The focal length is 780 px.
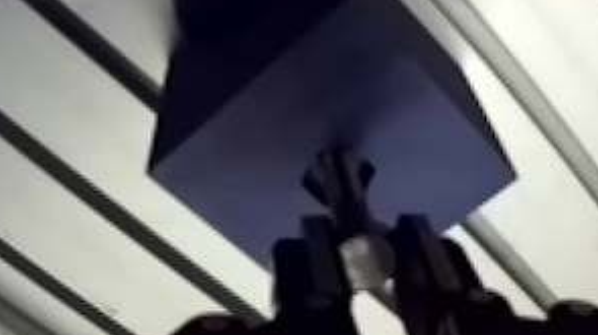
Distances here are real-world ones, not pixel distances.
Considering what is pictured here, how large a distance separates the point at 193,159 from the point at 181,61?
2.16 inches

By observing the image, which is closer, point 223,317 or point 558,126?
point 223,317

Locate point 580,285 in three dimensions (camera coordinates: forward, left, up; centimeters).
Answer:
(33.6, -12.9, -5.3)

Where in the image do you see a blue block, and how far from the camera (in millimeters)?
(274, 65), 194 millimeters

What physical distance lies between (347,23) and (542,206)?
0.159 meters

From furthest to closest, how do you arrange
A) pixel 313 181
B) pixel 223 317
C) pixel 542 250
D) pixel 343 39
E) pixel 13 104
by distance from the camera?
pixel 542 250 → pixel 13 104 → pixel 313 181 → pixel 343 39 → pixel 223 317

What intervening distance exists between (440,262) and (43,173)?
7.30 inches

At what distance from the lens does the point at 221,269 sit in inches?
12.59

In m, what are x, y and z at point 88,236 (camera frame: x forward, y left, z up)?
(0.307, 0.085, -0.028)

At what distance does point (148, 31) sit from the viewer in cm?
26.1

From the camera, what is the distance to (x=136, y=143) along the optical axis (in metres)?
0.284

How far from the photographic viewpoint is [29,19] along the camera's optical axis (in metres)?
0.255

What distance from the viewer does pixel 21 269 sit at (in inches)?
12.54

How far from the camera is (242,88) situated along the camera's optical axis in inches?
7.77

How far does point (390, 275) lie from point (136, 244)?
159 millimetres

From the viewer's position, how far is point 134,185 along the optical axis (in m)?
0.294

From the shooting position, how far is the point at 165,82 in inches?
9.88

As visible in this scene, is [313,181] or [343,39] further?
[313,181]
